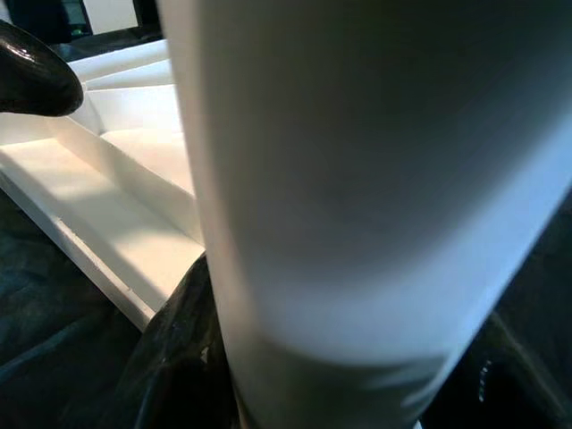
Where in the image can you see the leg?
[357,205]

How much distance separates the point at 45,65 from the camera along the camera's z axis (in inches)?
3.85

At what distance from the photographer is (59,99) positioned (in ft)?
0.328

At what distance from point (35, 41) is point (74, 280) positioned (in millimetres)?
112

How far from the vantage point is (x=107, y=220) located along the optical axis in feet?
0.678

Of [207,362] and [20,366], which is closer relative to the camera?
[207,362]

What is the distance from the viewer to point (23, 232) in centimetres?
19.7

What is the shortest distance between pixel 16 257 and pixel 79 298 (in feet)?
0.156

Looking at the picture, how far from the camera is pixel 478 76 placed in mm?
48

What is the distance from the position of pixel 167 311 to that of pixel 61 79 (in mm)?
76

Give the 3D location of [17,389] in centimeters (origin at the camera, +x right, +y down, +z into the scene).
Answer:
(-9.8, 6.5, 13.2)

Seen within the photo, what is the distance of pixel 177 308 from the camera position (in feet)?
0.219

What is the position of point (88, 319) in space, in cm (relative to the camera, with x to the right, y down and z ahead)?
(-8.6, 4.7, 15.6)

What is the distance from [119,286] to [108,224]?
2.55 inches

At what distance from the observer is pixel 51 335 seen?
0.488 feet

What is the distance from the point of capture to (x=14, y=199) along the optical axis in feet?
0.723

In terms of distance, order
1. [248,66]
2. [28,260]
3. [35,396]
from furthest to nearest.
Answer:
[28,260], [35,396], [248,66]

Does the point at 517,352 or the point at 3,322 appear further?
the point at 3,322
